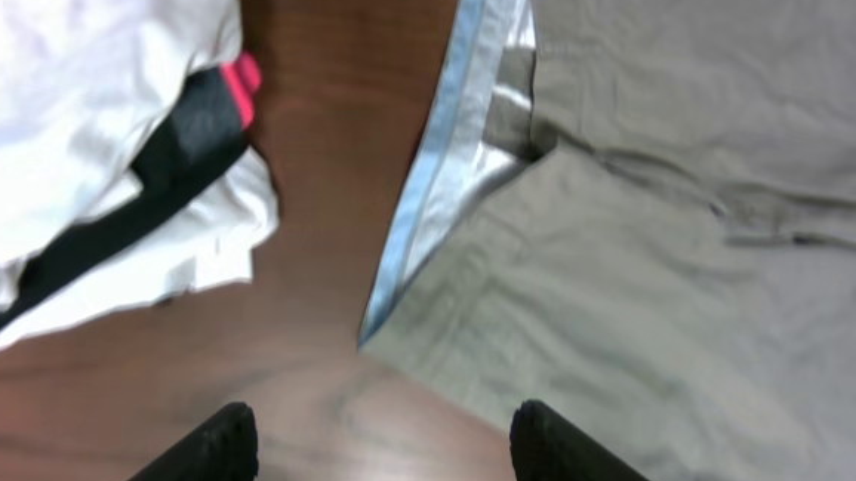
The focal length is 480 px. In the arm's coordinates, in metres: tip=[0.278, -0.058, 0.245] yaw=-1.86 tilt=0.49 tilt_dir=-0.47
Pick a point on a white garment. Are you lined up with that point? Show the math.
White garment: at (51, 68)
Spot straight below the gripper: (350, 310)
Offset right in the picture ≈ -0.137 m
Offset up in the picture ≈ 0.118 m
Picture right, in the arm's axes = (cos(yaw), sin(yaw)) = (cos(-1.86), sin(-1.86)) = (-0.285, -0.958)
Picture up, in the arm's axes = (-sin(yaw), cos(yaw)) = (0.958, -0.285)
Move = offset right × picture right + offset up × picture up = -0.137 × (-0.285, -0.958) + 0.118 × (0.958, -0.285) = (0.152, 0.098) m
New position = tip + move = (0.278, -0.058) + (0.152, 0.098) = (0.430, 0.040) m
Length of the move = √(0.152² + 0.098²) = 0.181 m
Lined up (within 0.02 m)? 0.181 ≥ 0.02, so no
